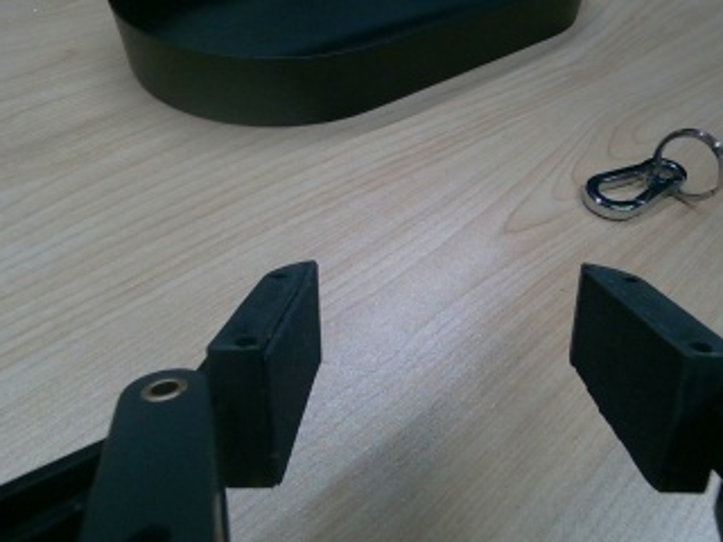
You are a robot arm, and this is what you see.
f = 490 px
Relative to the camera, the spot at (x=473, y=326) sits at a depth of 15.2 cm.
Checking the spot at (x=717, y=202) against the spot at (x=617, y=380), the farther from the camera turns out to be the spot at (x=717, y=202).
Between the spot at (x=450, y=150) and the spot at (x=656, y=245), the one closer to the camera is the spot at (x=656, y=245).
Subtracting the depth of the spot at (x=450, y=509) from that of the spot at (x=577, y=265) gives 5.1 cm.
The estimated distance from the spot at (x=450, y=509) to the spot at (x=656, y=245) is 12.6 cm.
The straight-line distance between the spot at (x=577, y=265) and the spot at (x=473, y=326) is 4.9 cm.
